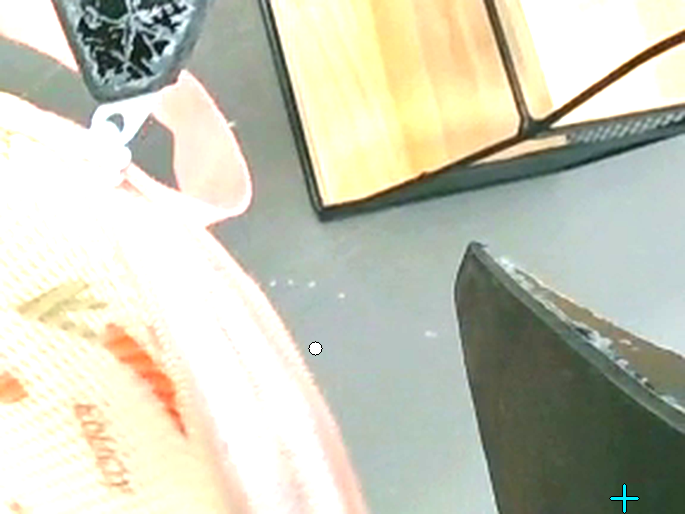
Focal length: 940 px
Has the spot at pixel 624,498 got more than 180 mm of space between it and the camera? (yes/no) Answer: no
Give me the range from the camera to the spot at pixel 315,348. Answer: roughly 448 mm
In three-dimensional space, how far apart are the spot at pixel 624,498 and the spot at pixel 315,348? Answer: roughly 353 mm
